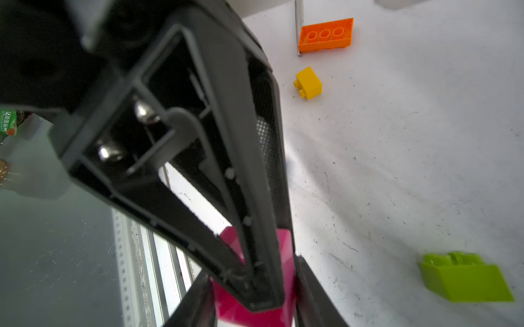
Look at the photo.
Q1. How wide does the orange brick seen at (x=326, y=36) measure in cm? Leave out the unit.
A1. 3.8

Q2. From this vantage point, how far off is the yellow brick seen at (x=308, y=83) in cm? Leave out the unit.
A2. 22.4

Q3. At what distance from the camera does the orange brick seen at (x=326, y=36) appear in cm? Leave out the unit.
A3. 24.9

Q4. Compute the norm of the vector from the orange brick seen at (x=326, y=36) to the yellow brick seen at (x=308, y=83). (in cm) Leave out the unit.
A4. 8.1

